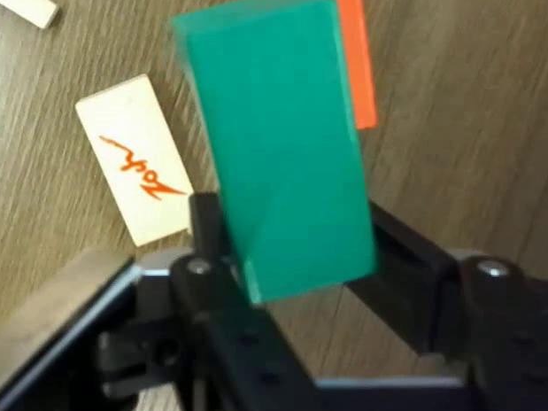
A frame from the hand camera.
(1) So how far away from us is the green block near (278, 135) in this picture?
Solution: Approximately 13.3 centimetres.
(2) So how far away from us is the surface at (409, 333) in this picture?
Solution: Approximately 14.4 centimetres.
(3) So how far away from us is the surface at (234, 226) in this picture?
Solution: Approximately 13.7 centimetres.
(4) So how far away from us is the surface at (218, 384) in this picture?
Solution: Approximately 9.4 centimetres.
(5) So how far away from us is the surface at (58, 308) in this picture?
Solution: Approximately 10.7 centimetres.
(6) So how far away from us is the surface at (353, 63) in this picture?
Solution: Approximately 19.8 centimetres.
